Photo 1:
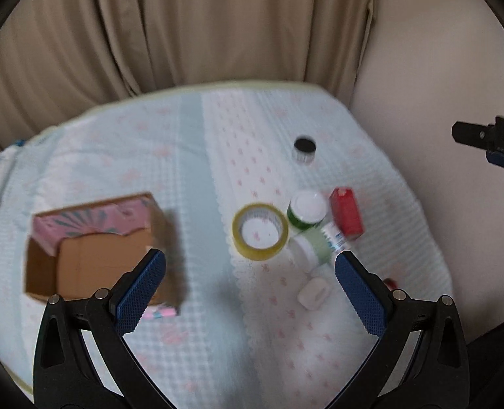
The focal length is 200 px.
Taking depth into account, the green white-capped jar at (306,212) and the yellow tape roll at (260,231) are 90 millimetres apart.
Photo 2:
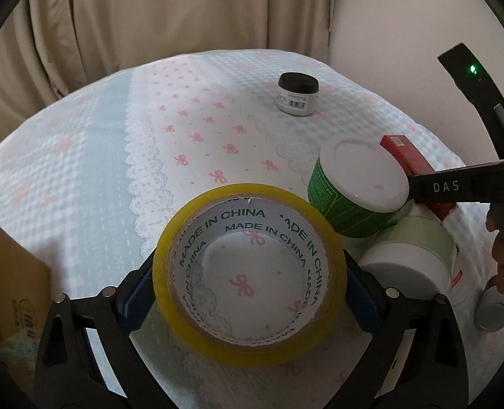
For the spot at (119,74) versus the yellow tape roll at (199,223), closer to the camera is the yellow tape roll at (199,223).
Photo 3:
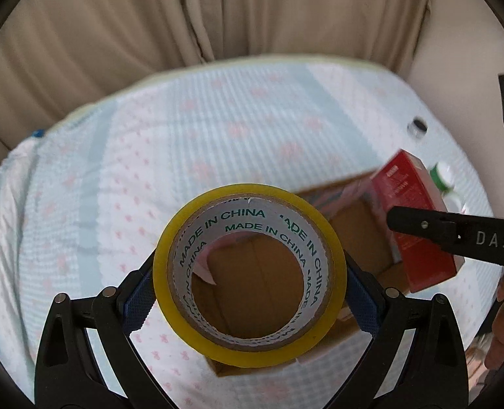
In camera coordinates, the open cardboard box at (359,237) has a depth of 298 millimetres.
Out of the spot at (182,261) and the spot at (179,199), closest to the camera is the spot at (182,261).
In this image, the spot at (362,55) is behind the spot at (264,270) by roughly 302 millimetres.
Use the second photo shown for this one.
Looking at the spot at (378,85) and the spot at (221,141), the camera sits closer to the spot at (221,141).
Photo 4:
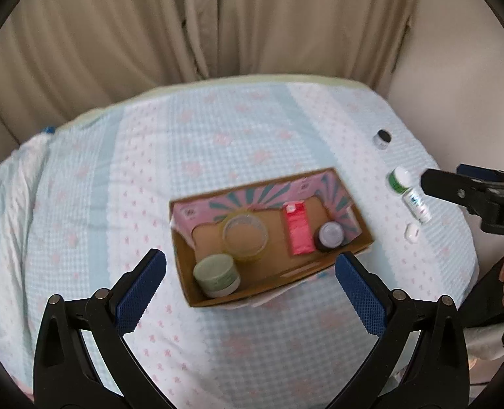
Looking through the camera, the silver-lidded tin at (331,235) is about 375 millimetres away.
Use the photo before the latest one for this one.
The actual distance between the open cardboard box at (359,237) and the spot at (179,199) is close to 319 millimetres.
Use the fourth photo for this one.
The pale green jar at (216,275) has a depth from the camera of 311 millimetres.
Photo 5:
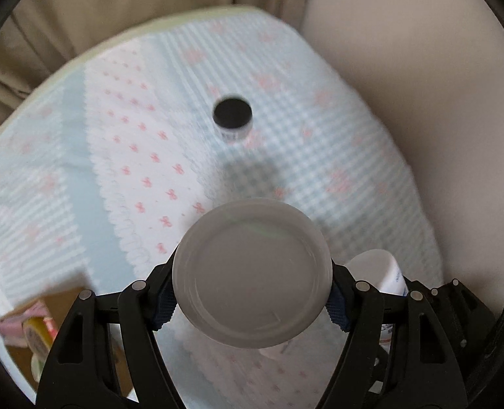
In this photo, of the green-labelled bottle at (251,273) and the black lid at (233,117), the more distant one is the black lid.
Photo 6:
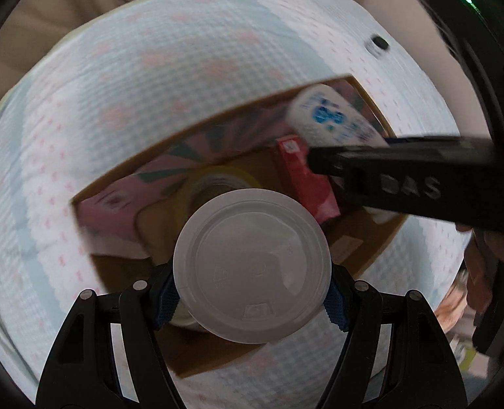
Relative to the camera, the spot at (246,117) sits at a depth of 171 millimetres.
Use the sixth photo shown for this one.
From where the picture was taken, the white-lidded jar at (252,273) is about 89 millimetres away.
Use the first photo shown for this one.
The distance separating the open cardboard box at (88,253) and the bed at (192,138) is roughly 389 millimetres.
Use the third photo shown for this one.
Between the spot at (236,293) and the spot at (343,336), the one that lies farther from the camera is the spot at (236,293).
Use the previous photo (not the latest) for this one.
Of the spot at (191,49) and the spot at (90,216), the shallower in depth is the spot at (90,216).
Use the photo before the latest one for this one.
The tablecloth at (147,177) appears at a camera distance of 254 millimetres.
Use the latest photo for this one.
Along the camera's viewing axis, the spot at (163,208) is 213 millimetres out.
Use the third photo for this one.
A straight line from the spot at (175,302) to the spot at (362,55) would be 984 millimetres long.
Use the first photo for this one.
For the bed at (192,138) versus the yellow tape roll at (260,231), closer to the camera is the yellow tape roll.
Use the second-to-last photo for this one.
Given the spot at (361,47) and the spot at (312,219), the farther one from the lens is the spot at (361,47).
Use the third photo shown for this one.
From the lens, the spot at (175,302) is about 76 millimetres away.
